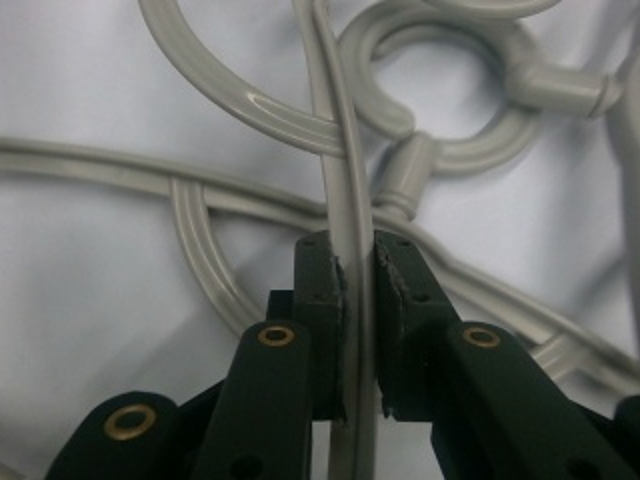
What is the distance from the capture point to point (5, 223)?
0.13 meters

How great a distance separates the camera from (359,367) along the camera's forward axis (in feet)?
0.28

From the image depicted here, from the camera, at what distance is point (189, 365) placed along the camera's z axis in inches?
4.84

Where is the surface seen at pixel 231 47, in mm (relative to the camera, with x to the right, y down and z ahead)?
(-32, -69, 154)

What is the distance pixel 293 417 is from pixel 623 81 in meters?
0.14

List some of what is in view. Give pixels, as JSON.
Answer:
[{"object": "hangers", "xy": [341, 151]}]

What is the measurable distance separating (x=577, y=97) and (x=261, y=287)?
11.0 centimetres

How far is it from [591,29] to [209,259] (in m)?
0.16

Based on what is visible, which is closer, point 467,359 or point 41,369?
point 467,359

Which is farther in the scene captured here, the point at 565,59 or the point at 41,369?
the point at 565,59

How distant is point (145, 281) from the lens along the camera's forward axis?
0.13 m

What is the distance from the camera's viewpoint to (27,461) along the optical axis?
11.5 cm

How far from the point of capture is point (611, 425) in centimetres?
5.9

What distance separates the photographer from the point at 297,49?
15.4 cm

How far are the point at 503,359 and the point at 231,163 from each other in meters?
0.10

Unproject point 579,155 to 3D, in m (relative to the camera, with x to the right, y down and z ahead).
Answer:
(0.086, -0.028, 0.144)

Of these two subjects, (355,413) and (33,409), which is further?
(33,409)

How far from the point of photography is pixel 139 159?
134 mm
